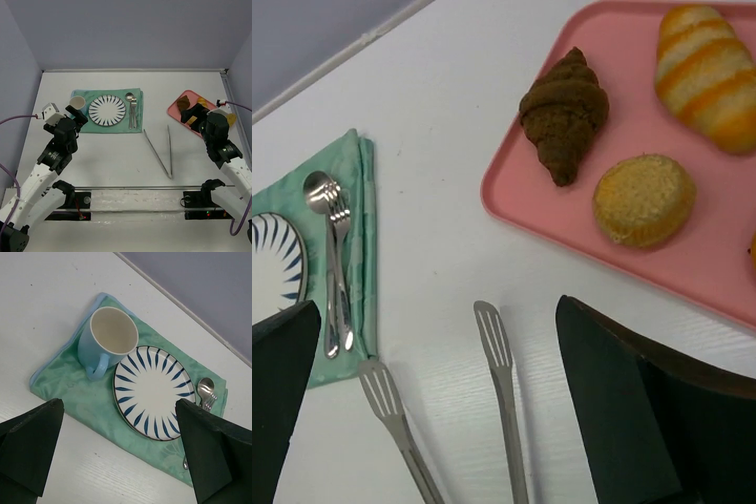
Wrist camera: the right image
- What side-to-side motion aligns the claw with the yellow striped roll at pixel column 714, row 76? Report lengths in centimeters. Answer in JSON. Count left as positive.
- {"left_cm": -17.9}
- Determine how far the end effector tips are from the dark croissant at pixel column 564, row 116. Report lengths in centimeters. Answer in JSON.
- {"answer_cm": 22.6}
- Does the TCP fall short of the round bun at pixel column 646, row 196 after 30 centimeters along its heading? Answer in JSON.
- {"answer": false}
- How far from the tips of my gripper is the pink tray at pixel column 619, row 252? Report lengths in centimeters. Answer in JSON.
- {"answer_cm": 20.5}
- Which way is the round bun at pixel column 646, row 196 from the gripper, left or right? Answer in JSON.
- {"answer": "right"}
